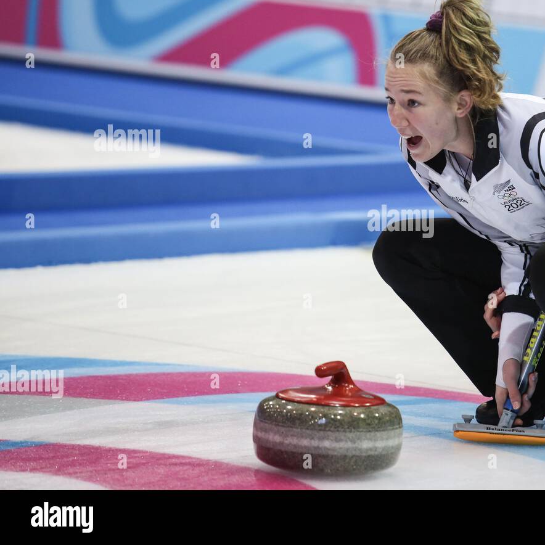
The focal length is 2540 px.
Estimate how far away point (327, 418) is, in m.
4.508
